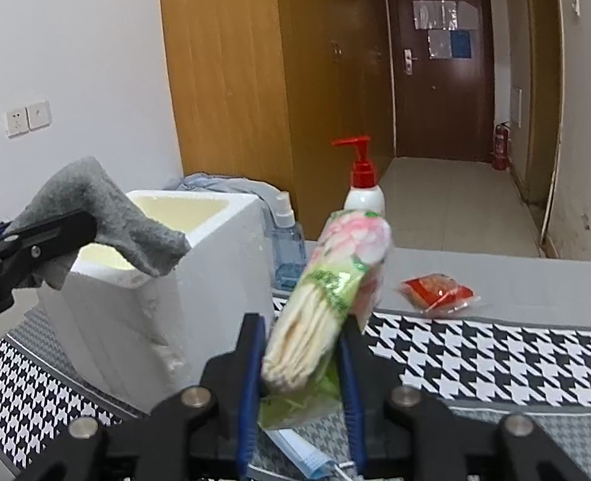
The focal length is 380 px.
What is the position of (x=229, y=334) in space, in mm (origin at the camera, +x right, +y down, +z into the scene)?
(-60, 85, 330)

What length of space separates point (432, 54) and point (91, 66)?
3.148 m

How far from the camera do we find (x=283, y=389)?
9.5 centimetres

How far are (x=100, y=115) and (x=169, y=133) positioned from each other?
41.9cm

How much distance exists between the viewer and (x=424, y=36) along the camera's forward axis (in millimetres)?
3155

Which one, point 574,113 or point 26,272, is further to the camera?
point 574,113

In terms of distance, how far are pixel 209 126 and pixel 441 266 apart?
136.9 centimetres

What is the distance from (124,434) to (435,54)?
12.759 feet

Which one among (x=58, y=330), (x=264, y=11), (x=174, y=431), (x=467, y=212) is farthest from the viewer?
(x=467, y=212)

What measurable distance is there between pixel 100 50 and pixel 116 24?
0.144m

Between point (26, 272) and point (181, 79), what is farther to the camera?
point (181, 79)

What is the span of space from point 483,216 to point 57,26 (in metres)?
2.608

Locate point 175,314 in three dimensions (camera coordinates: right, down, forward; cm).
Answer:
(-8.7, 5.4, 26.1)

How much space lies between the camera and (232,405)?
7.8 cm

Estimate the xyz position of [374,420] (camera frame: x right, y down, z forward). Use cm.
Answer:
(1.6, 3.8, 7.2)

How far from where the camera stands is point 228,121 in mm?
1566

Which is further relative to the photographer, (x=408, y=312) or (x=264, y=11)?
(x=264, y=11)

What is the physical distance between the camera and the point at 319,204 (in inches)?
73.96

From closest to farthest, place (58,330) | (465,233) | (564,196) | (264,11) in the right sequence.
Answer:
1. (58,330)
2. (264,11)
3. (564,196)
4. (465,233)

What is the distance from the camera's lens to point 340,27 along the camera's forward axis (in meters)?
1.942

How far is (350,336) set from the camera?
10.4cm

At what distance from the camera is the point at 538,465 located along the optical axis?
5.1 centimetres

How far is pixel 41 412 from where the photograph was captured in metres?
0.311
